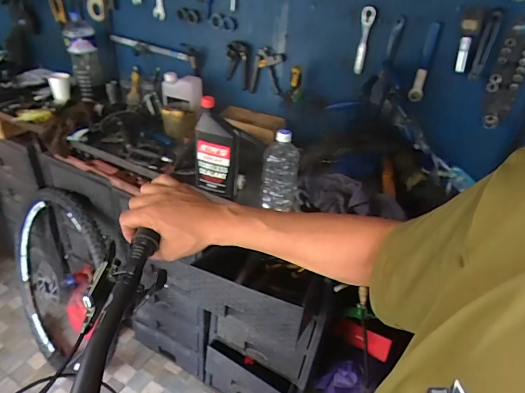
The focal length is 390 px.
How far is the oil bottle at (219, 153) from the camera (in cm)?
98.0
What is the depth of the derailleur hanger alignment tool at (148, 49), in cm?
137.8
